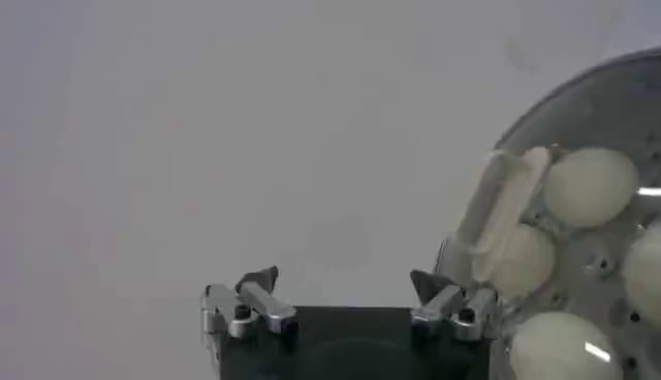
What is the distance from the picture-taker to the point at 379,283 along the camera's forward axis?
2.014 ft

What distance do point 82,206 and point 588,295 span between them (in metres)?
0.720

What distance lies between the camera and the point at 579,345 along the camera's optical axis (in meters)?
0.252

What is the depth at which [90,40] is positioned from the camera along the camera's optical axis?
578 mm

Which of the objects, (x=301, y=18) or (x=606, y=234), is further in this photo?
(x=301, y=18)

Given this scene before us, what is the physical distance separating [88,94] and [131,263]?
302 mm

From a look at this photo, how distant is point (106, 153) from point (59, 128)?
89 millimetres

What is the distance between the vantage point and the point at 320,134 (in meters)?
0.603

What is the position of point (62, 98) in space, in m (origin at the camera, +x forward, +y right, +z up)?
(0.579, -0.455, 0.157)

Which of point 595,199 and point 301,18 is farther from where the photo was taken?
point 301,18

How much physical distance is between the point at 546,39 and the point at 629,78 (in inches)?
16.03

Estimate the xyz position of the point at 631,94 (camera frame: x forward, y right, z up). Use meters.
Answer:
(0.285, 0.256, 0.081)

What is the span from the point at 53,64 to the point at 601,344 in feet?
2.672

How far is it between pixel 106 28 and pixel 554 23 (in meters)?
0.788

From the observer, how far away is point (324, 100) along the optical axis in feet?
1.971

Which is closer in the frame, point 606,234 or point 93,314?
point 606,234

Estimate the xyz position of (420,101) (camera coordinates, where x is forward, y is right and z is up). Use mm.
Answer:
(608, 166, 158)

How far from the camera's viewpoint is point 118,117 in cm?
58.6

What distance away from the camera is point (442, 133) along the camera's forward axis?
24.08 inches

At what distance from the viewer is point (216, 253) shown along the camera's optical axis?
23.67 inches

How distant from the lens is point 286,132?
60.0cm
